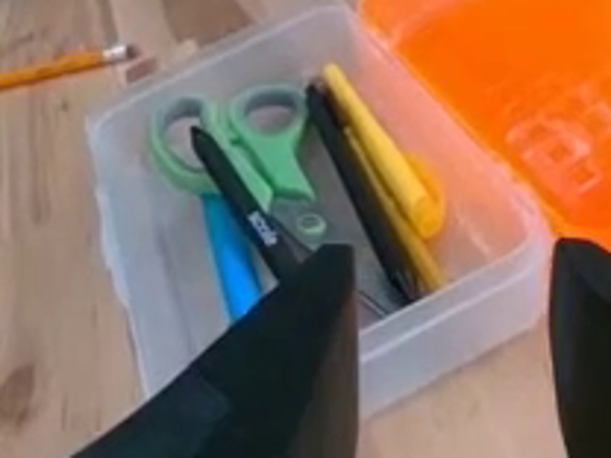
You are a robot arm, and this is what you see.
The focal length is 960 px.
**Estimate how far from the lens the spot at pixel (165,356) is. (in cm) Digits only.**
33.8

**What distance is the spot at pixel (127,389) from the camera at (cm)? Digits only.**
35.4

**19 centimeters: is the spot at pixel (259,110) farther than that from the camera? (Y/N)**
Y

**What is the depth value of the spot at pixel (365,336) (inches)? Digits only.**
11.1

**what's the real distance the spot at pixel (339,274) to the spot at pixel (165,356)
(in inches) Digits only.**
9.9

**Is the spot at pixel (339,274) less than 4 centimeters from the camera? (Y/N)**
N

